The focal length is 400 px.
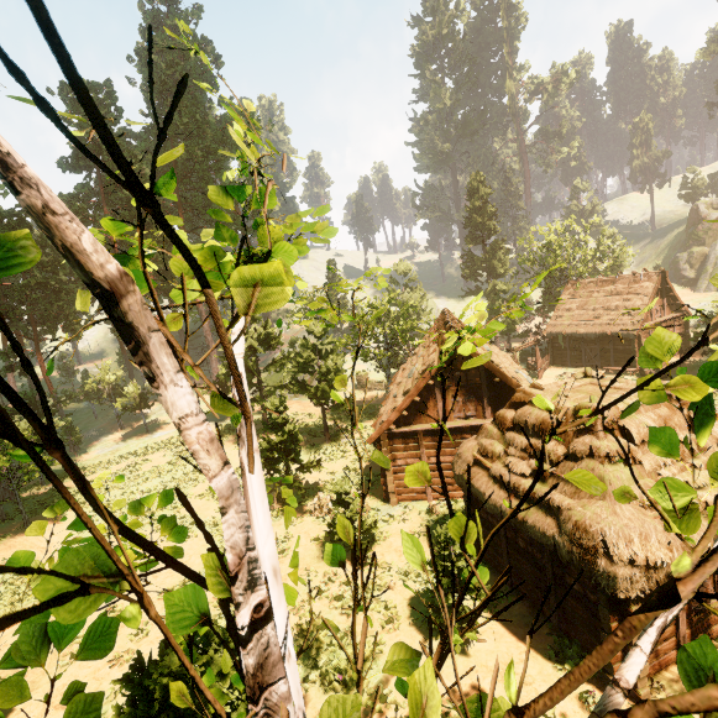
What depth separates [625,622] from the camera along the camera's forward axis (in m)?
1.03

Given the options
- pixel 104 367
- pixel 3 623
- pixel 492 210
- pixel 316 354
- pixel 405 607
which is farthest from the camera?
pixel 492 210

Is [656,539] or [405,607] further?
[405,607]

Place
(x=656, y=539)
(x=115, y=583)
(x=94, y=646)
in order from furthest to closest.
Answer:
(x=656, y=539) > (x=94, y=646) > (x=115, y=583)

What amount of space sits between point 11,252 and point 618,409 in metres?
12.6

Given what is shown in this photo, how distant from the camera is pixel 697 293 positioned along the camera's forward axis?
53.9 metres

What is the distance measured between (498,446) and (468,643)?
584 centimetres

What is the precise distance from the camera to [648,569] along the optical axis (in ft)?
29.1

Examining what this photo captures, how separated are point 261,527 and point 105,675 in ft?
52.3

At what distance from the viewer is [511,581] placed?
13.6 meters

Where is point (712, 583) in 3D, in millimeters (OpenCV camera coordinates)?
(9420, 6000, 10844)

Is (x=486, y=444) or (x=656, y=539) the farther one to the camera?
(x=486, y=444)

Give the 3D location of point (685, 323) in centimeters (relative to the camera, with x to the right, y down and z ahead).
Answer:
(2958, -326, 3650)

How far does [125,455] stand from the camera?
32802mm

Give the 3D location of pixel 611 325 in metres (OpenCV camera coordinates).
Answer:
(21.72, -2.89, 34.56)

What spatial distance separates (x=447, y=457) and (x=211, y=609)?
37.6 ft

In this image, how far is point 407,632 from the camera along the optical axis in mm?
12651

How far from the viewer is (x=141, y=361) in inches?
46.0

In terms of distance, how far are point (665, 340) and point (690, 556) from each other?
321cm

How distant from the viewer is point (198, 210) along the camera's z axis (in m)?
49.9

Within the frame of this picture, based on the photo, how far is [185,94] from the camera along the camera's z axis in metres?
48.2

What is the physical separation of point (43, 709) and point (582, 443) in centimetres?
1745

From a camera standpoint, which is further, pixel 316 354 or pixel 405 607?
pixel 316 354
